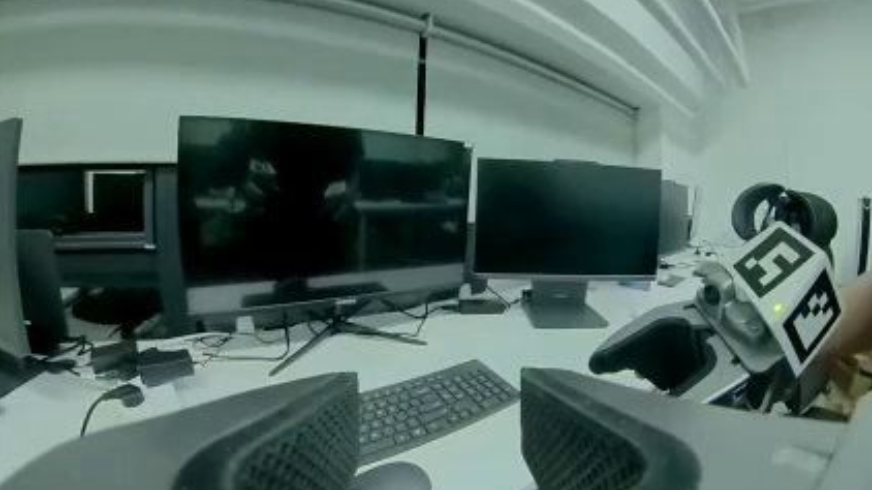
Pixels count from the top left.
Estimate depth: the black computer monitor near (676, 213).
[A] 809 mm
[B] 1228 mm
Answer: [B]
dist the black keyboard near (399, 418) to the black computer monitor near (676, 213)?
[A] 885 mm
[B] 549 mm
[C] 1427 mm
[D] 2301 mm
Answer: [C]
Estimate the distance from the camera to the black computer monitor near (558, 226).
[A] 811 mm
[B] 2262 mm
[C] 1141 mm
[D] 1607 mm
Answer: [A]
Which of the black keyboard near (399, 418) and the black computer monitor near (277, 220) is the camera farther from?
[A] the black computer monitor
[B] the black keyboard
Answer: [A]
